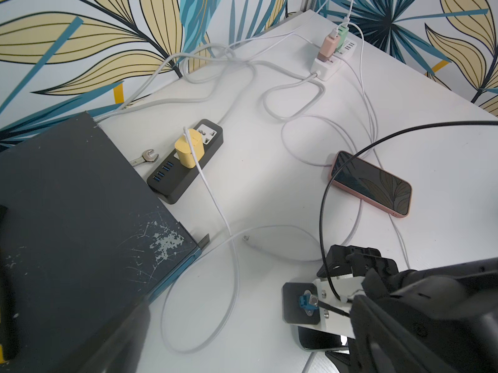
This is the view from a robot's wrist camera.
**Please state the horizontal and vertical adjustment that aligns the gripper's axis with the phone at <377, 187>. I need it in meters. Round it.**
right by 0.24 meters, then down by 0.09 meters

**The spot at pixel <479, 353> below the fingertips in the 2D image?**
yes

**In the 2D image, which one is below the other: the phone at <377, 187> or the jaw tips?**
the jaw tips

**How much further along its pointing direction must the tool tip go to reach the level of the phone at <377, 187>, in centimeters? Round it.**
28 centimeters

